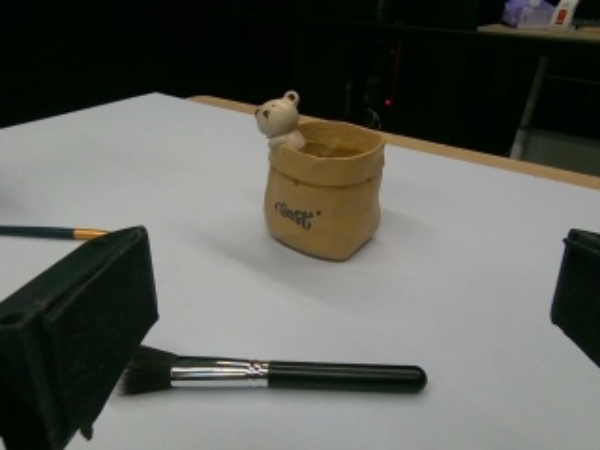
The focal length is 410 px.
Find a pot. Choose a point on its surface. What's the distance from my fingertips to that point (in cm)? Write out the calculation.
Where the fingertips would meet: at (348, 248), depth ~ 11.2 cm
Pot: at (323, 192), depth ~ 25.5 cm
Ahead = object depth - fingertip depth = 25.5 - 11.2 = 14.3 cm
Right of the fingertips ~ -0.4 cm
Down from the fingertips ~ -2.7 cm
Distance = sqrt(ahead**2 + right**2 + down**2) = sqrt(14.3**2 + (-0.4)**2 + (-2.7)**2) = 14.6 cm
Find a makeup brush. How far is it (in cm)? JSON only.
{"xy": [295, 374], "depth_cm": 18.6}
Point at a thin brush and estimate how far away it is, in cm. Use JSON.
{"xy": [23, 231], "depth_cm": 30.6}
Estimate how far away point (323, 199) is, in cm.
25.7
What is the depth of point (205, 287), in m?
0.26
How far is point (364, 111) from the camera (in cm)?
204.1
